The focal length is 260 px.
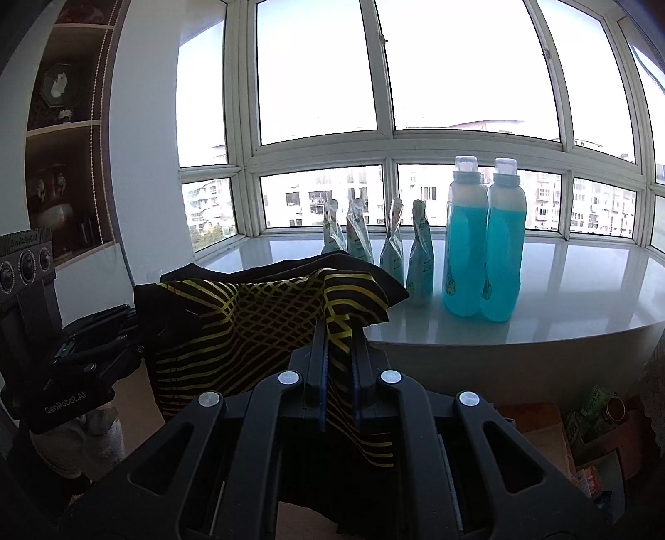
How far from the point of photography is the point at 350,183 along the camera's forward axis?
3.755ft

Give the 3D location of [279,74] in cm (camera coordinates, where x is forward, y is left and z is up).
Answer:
(101.0, 26.9, 93.7)

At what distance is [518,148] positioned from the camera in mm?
813

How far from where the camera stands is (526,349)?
34.8 centimetres

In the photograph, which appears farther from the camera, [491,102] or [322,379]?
[491,102]

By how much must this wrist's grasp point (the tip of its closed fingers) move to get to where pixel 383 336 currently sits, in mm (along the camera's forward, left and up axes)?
(319, -90, -97)

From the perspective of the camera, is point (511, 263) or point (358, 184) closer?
point (511, 263)

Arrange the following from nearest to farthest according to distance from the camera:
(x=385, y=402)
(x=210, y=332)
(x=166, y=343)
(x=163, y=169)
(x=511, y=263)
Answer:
(x=385, y=402)
(x=166, y=343)
(x=210, y=332)
(x=511, y=263)
(x=163, y=169)

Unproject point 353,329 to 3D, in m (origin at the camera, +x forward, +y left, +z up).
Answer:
(0.109, -0.008, -0.029)

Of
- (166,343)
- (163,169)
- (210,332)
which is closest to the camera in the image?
(166,343)

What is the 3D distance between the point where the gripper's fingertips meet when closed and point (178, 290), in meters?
0.10

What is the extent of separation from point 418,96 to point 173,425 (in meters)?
1.22

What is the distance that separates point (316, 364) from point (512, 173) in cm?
48.5

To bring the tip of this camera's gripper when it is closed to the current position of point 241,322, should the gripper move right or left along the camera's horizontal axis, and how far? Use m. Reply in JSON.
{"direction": "left", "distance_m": 0.064}

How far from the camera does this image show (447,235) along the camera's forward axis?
483 millimetres

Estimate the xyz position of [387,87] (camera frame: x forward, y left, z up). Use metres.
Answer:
(0.906, -0.232, 0.762)

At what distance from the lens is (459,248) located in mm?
445

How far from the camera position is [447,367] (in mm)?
405

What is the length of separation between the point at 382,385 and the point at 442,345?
0.38m

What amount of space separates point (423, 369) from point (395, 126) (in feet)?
3.21

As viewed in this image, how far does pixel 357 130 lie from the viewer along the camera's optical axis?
1013 mm

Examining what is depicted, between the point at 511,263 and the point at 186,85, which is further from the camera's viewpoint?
the point at 186,85

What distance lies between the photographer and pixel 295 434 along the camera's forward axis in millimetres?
65

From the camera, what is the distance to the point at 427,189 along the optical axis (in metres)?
1.04

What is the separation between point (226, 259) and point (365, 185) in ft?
2.27

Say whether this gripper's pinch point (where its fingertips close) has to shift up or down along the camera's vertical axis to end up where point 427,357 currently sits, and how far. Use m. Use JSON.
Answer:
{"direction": "down", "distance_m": 0.131}

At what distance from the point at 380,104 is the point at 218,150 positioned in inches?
31.42
